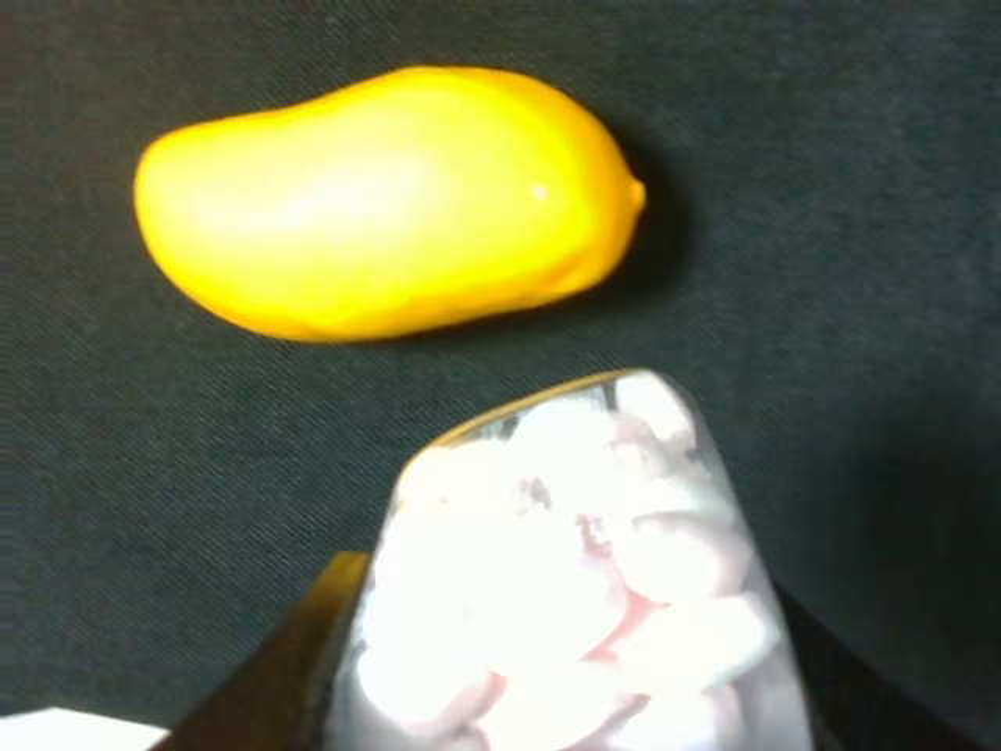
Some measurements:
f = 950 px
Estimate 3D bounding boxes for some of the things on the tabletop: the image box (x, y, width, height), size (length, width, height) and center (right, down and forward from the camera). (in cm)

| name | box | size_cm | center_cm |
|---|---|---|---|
| yellow mango | [135, 67, 509, 274] | [11.9, 6.0, 5.1] | [-2.8, -4.3, 24.4] |

